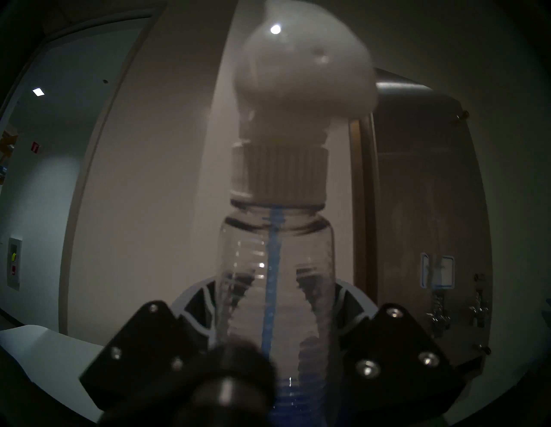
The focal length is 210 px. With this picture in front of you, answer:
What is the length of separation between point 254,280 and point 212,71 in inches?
33.09

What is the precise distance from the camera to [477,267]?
1.132ft

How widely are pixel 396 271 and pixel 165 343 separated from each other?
34.4cm

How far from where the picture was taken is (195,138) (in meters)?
0.625

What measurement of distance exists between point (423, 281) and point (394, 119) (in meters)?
0.304

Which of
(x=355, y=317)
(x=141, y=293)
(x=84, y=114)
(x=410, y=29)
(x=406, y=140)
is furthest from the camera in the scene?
(x=84, y=114)

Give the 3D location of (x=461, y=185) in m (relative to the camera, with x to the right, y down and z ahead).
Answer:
(0.386, -0.061, 0.379)

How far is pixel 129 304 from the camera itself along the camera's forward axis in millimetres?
507

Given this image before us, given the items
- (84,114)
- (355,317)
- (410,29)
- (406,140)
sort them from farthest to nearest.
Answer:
(84,114) → (410,29) → (406,140) → (355,317)

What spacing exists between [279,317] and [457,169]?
51.0 centimetres

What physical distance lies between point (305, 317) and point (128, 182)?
0.685m

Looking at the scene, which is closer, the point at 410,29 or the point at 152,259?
the point at 152,259

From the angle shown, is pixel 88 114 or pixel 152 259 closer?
pixel 152 259

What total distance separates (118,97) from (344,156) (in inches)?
31.21

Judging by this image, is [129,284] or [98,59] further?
[98,59]

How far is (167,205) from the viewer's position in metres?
0.574

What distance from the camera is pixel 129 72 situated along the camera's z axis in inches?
26.13

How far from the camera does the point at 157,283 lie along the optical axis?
0.526 metres

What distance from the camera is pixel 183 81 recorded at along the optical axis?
67.0 centimetres

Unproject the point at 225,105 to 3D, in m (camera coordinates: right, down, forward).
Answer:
(-0.098, -0.215, 0.395)

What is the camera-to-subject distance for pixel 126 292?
513 millimetres

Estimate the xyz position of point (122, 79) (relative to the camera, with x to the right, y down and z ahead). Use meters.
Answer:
(-0.570, -0.506, 0.656)

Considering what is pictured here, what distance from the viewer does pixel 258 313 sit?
78mm
